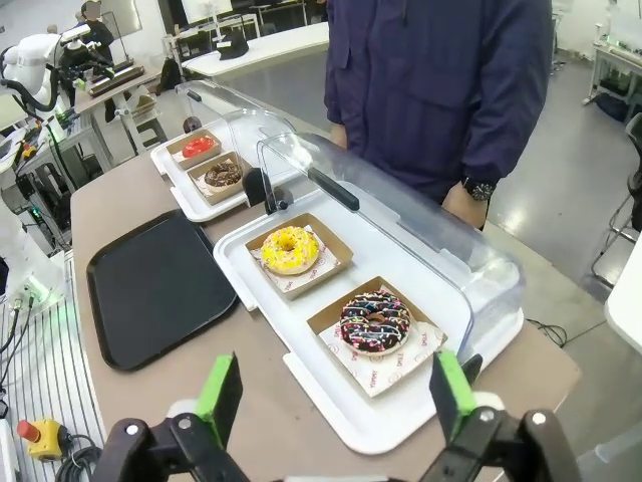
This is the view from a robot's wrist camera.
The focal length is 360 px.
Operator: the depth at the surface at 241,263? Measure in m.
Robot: It's roughly 0.610 metres from the lens.
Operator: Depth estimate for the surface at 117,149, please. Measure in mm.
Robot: Around 3022 millimetres.
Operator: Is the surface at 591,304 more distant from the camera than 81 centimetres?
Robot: yes
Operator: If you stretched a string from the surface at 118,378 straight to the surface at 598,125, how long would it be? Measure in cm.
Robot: Roughly 376.7 centimetres in a straight line.
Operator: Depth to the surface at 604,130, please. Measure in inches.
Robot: Approximately 95.7 inches.
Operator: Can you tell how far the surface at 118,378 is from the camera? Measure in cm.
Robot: The camera is 48.0 centimetres from the surface at 118,378.
